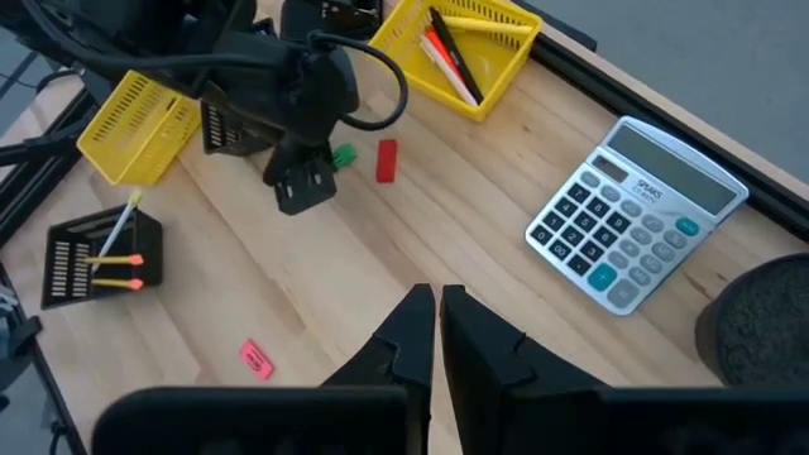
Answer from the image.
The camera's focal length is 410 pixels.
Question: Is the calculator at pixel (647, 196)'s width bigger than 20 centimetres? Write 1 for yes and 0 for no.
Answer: 0

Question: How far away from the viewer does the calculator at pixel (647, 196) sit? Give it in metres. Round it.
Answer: 0.36 metres

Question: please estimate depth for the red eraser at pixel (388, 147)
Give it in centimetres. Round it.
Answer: 47 centimetres

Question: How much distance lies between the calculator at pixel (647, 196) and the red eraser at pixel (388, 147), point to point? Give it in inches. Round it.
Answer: 10 inches

